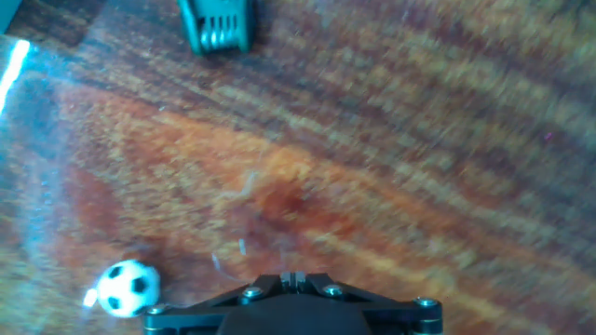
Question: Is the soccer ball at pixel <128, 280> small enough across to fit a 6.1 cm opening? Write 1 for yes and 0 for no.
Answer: 1

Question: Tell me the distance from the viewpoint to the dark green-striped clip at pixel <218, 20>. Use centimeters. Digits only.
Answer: 25.5

